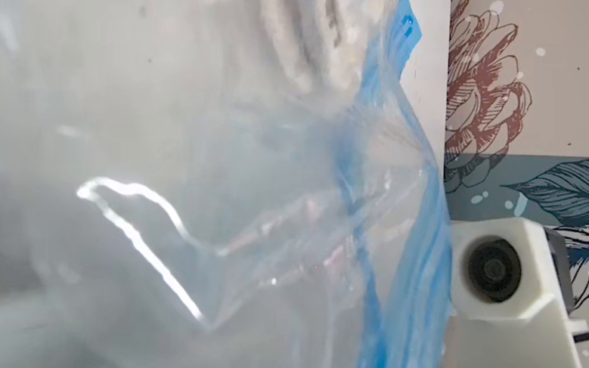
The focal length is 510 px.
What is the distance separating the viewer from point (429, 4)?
484 millimetres

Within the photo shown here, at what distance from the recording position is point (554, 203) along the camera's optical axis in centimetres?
63.1

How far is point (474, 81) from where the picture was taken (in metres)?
0.683

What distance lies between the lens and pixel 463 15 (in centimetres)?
69.2

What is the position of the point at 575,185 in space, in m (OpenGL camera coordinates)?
(0.353, 0.000, -0.619)

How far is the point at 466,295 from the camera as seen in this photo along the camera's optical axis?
18.3cm

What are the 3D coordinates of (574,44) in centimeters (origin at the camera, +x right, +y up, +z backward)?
(36.0, 16.8, -62.5)

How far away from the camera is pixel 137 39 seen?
101 mm

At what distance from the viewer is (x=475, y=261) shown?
18.4 cm

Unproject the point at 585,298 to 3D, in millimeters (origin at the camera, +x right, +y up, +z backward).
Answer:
(357, -130, -613)

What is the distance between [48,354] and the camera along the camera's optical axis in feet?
0.321

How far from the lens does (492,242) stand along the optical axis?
0.182 m
